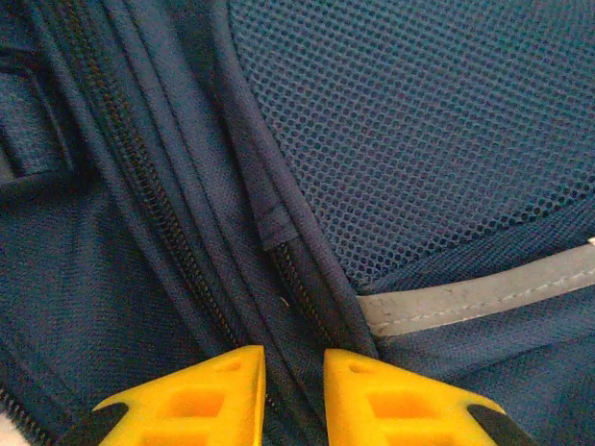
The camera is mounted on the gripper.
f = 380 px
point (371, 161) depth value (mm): 86
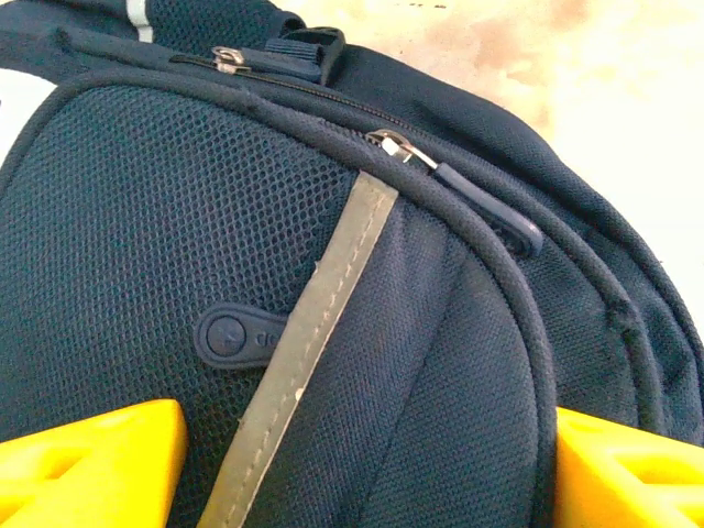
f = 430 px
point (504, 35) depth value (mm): 218
